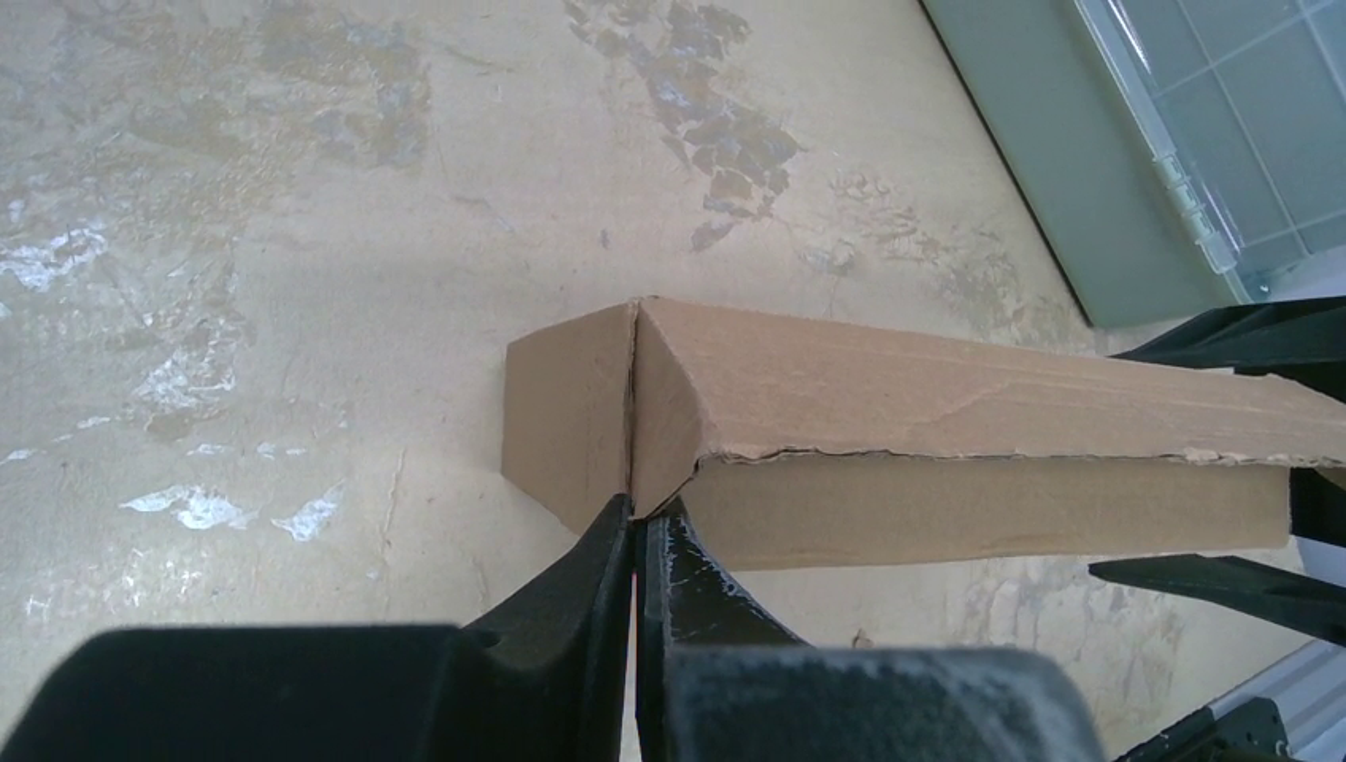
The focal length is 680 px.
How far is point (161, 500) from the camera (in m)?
0.26
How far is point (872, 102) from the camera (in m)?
0.48
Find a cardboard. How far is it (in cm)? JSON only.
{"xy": [857, 445], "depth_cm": 12.1}
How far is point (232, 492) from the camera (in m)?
0.27
